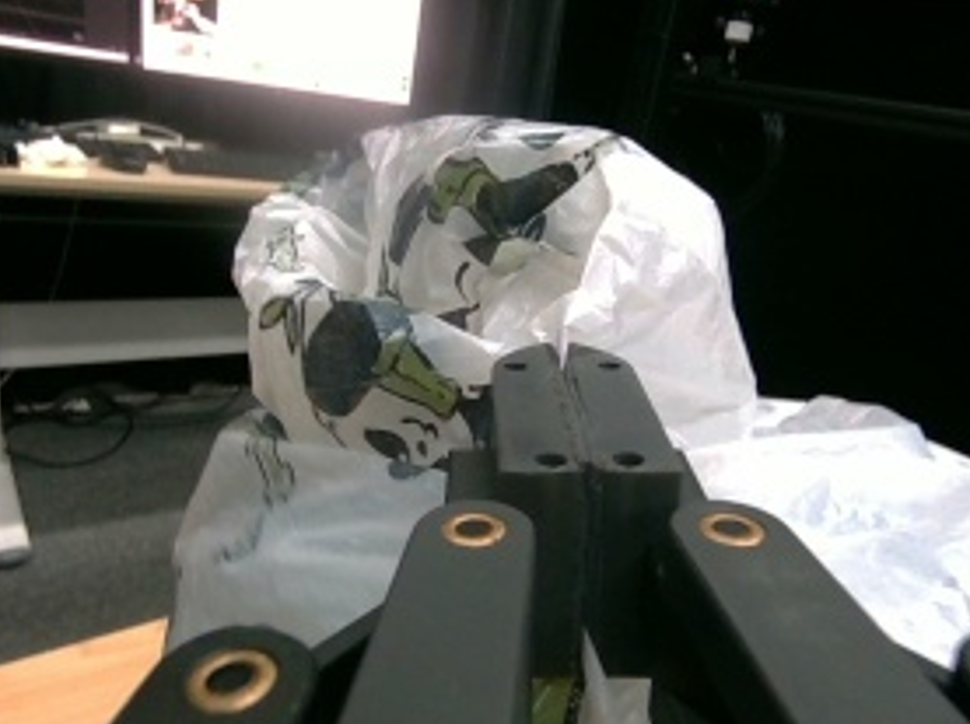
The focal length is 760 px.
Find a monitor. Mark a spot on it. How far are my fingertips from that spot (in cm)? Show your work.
Where the fingertips would meet: pixel (552, 413), depth ≈ 11.2 cm
Monitor: pixel (292, 19), depth ≈ 159.4 cm
Ahead = object depth - fingertip depth = 159.4 - 11.2 = 148.2 cm
Right of the fingertips ≈ -40.5 cm
Down from the fingertips ≈ -74.5 cm
Straight-line distance = √(ahead² + right² + down²) = √(148.2² + (-40.5)² + (-74.5)²) = 170.7 cm
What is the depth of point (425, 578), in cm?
6.6
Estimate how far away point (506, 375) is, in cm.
10.8
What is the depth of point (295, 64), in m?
1.63
